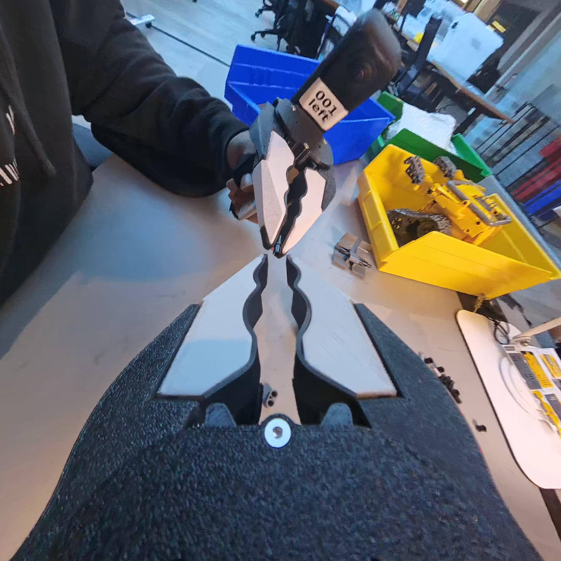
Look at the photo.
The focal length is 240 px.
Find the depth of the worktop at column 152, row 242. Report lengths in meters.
0.254
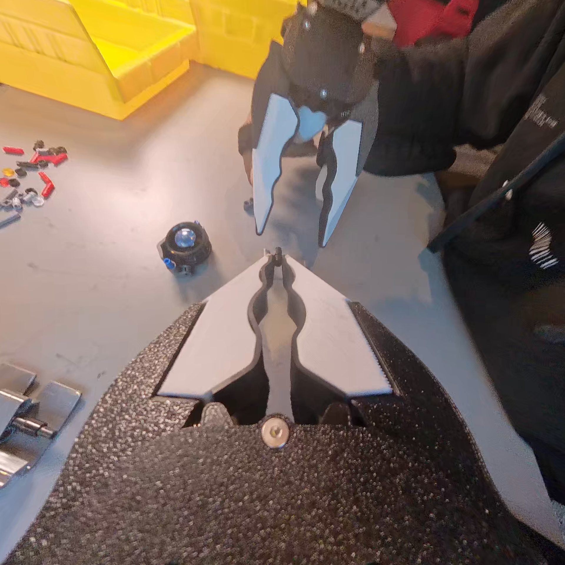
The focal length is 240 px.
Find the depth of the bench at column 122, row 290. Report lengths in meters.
0.191
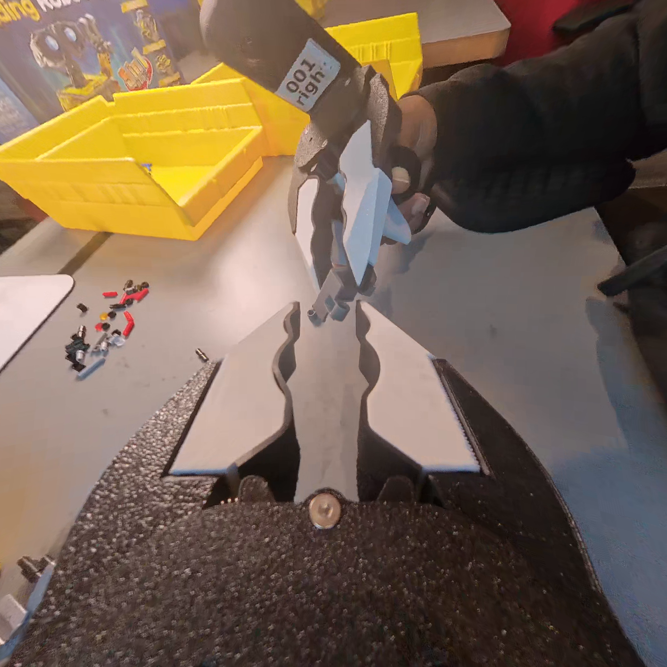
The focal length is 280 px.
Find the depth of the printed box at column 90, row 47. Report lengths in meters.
0.422
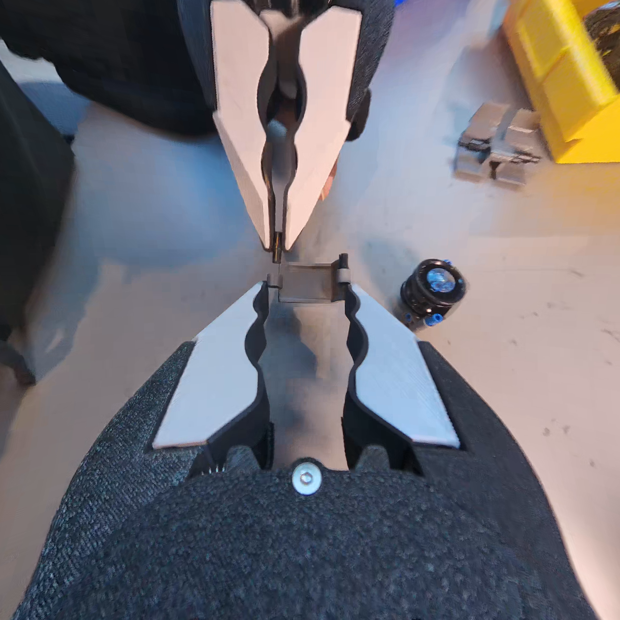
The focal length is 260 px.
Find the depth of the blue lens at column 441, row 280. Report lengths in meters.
0.148
